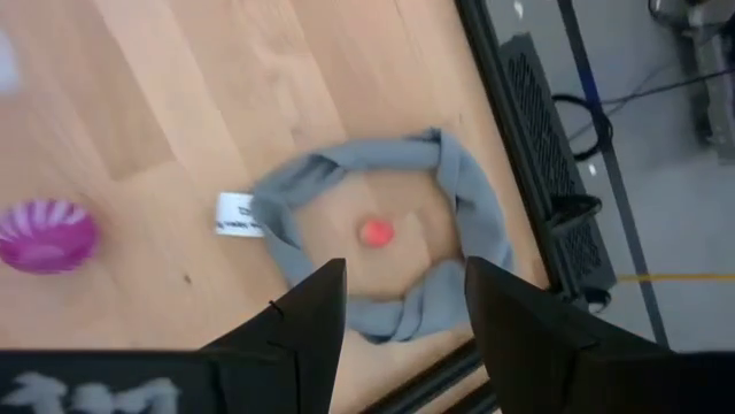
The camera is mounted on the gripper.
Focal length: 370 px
If the pink fruit at pixel [47, 225] tows the white label at pixel [236, 222] behind it, which way is the pair heading in the image, left or right?

left

To move the pink fruit at pixel [47, 225] onto the spot of the white label at pixel [236, 222] by the shortest path, which way does it go in the image, left or right?

right

